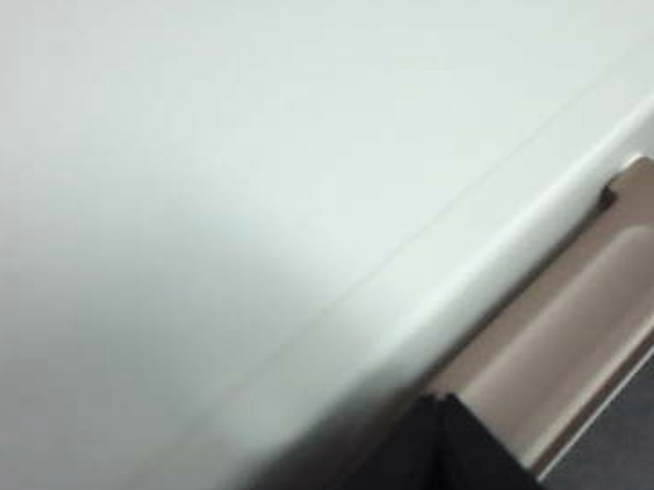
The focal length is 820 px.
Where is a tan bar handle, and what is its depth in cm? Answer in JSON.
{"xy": [602, 301], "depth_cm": 15.2}
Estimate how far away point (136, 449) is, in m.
0.125
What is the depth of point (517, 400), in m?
0.141
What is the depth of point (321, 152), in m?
0.157
